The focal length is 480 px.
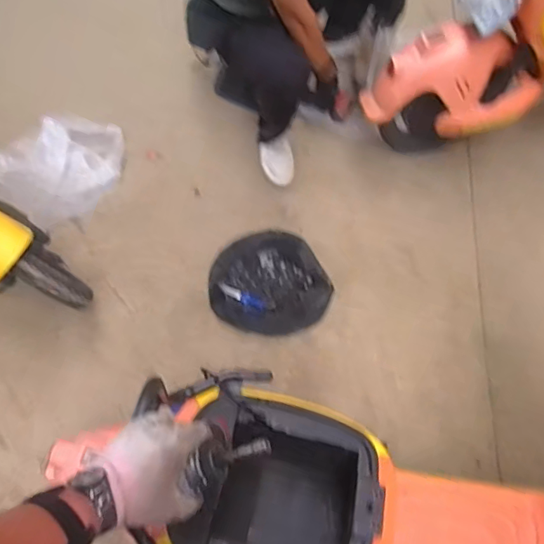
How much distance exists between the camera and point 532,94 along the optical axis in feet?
4.232

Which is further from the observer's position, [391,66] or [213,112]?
[213,112]

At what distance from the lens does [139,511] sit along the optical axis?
0.478 m

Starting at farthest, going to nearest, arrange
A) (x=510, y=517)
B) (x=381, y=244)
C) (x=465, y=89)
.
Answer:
(x=381, y=244) → (x=465, y=89) → (x=510, y=517)

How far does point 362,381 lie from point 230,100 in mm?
982

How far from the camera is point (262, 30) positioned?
4.399 feet

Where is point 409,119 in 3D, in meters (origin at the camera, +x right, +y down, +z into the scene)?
(0.406, -0.450, 1.443)

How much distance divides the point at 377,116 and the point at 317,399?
0.811m

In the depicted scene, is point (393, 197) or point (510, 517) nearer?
point (510, 517)

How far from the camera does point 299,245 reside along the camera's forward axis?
1.459 meters

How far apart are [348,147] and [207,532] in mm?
1170

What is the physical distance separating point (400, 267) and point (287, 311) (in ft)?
1.181

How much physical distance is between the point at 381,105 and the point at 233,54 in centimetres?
44.9

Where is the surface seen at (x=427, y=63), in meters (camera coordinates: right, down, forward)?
(0.394, -0.528, 1.239)

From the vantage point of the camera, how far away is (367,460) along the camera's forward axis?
2.401 ft

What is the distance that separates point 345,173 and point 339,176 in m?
0.021

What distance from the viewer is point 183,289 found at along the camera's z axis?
1.425 m

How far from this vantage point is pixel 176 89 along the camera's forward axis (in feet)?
5.370

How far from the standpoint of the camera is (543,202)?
146.8cm

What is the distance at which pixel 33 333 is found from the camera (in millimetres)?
1350

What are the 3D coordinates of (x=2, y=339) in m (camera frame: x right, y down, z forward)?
(-0.749, 0.190, 1.334)

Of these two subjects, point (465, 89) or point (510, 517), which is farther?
point (465, 89)

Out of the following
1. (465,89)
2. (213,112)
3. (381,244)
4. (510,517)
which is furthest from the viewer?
(213,112)
